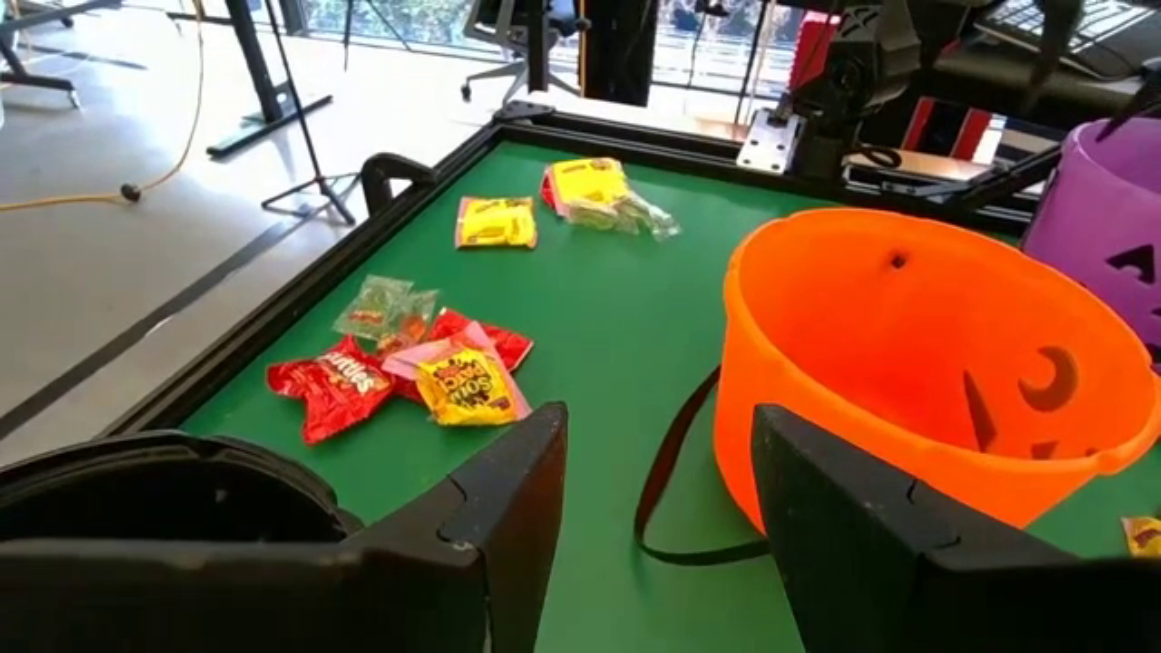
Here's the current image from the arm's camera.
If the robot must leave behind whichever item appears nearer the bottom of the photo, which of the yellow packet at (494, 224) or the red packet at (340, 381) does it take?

the yellow packet

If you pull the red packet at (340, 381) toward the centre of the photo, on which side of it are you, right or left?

right

